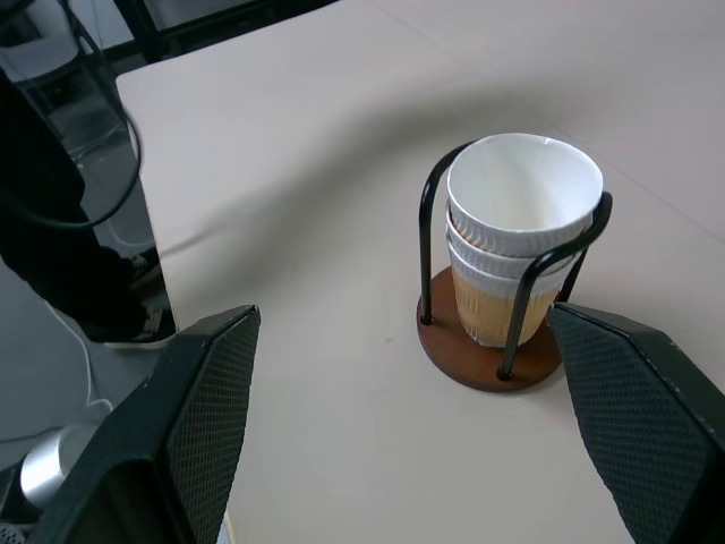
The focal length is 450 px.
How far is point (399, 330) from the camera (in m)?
0.324
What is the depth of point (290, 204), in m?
0.416
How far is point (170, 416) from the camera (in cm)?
6.0
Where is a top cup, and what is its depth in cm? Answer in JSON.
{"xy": [525, 192], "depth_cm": 22.7}
